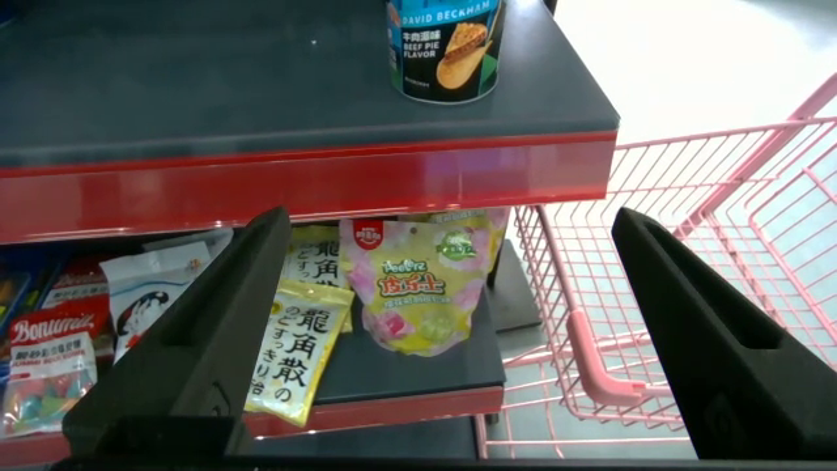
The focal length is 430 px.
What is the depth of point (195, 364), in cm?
7.0
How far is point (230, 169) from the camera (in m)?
0.229
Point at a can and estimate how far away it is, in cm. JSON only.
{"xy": [442, 32], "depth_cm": 21.3}
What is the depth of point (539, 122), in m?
0.233
